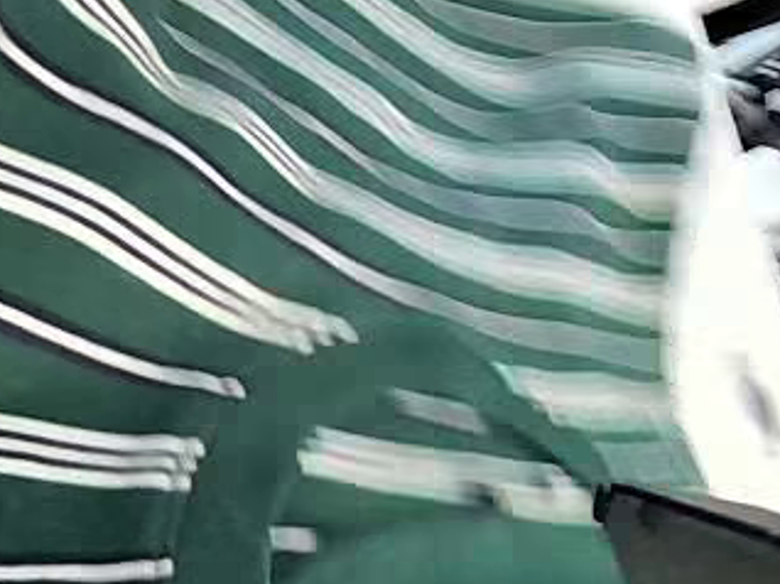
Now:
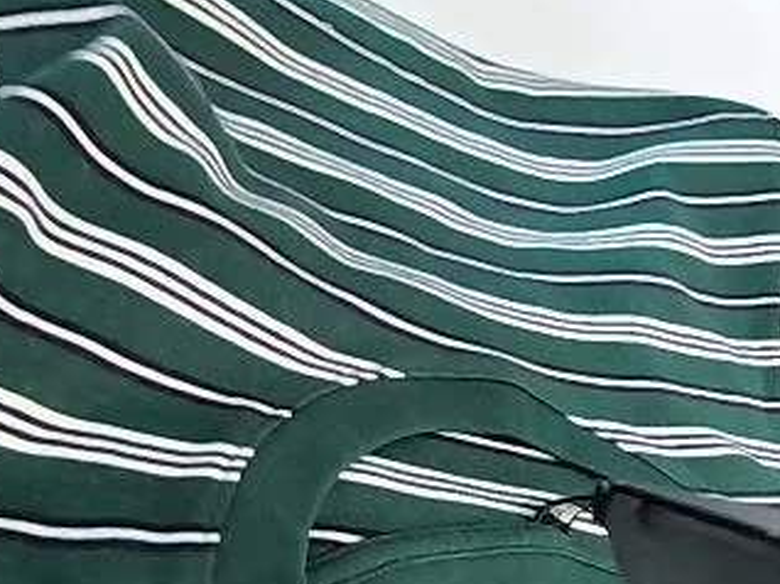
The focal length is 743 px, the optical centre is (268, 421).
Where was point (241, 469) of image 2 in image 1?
moved
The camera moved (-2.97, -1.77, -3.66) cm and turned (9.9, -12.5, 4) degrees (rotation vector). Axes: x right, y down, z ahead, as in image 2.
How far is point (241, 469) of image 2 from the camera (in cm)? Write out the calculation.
Same point in image 1: it moved, so can't triangulate
Estimated depth ≈ 15.4 cm
